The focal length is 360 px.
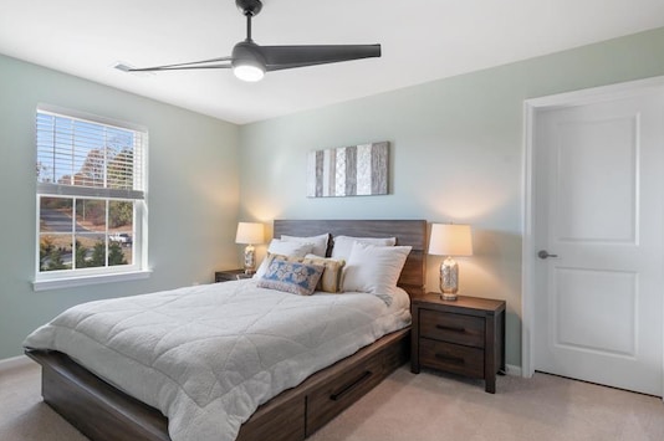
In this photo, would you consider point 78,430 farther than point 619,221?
No

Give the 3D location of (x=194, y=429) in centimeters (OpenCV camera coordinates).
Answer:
(-53, 80, 139)

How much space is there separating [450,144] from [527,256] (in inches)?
44.9

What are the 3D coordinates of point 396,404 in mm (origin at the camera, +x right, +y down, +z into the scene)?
(419, 1201, 2349)

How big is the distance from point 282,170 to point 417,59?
2.12m

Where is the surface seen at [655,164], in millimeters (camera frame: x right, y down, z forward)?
(2216, -383, 2446)

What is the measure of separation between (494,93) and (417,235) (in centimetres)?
135

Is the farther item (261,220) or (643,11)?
(261,220)

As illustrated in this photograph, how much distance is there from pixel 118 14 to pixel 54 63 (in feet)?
4.08

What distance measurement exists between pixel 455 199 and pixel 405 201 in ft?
1.55

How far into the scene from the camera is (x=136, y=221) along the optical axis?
3843 millimetres

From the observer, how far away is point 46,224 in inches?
126

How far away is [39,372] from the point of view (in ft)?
9.46

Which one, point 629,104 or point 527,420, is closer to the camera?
point 527,420

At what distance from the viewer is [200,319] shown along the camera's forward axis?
2.04 m

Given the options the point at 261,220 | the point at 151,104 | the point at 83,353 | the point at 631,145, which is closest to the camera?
the point at 83,353

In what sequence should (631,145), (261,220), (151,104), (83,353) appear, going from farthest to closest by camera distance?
(261,220) → (151,104) → (631,145) → (83,353)

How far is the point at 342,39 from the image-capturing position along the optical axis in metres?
2.56

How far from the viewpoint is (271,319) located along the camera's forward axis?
205 centimetres

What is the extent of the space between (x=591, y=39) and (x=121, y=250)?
449 centimetres

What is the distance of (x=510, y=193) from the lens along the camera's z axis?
290 cm

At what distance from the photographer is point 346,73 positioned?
317cm

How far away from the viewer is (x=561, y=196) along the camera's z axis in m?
2.80
